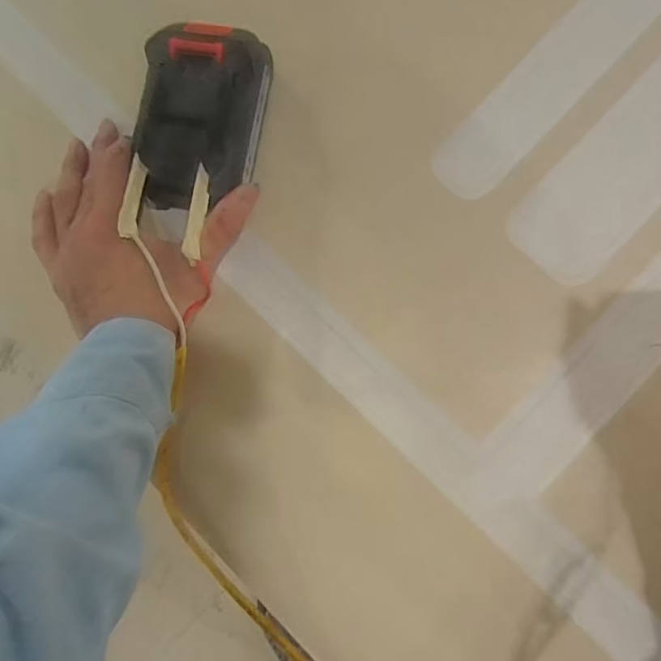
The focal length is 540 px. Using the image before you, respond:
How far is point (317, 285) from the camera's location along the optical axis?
0.358 meters

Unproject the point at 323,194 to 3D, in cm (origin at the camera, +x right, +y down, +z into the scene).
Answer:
(-0.5, -9.1, 36.2)

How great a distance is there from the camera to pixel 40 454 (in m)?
0.241

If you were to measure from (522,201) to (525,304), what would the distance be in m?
0.067

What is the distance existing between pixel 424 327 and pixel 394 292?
3.0cm

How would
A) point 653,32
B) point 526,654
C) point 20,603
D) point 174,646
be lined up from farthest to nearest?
point 174,646
point 653,32
point 526,654
point 20,603

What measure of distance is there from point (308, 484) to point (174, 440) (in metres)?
0.089

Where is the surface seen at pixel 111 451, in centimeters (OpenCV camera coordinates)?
(-10.4, 5.8, 25.7)

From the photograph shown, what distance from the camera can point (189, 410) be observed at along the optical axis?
0.338 m

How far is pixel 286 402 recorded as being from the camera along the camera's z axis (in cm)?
34.9

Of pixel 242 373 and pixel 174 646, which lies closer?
pixel 242 373

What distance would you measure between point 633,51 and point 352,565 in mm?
375

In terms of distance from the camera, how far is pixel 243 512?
339 millimetres

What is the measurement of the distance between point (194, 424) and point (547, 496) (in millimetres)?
222

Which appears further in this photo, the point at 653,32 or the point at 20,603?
the point at 653,32

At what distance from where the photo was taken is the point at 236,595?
0.336 m

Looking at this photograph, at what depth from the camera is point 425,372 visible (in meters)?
0.347

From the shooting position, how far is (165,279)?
31.6 centimetres

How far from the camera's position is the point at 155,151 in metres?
0.337

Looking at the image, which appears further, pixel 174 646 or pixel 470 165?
pixel 174 646

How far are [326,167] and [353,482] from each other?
20.8cm

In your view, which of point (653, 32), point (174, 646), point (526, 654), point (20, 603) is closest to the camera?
point (20, 603)

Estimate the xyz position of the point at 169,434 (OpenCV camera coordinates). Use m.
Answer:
(-0.101, 0.065, 0.339)
